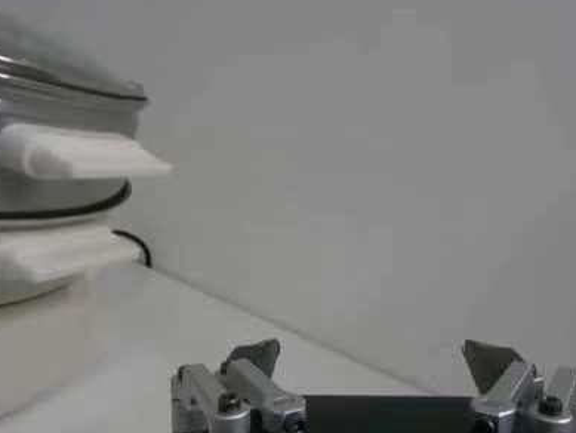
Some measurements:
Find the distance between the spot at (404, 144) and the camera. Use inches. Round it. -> It's roughly 20 inches from the lens.
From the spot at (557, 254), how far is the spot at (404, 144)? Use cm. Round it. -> The distance is about 19 centimeters.
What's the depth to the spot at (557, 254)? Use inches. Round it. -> Depth: 18 inches.
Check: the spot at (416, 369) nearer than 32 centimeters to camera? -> no
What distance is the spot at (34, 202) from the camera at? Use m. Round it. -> Around 0.27 meters.
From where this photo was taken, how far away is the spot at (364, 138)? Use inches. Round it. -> The depth is 21 inches.
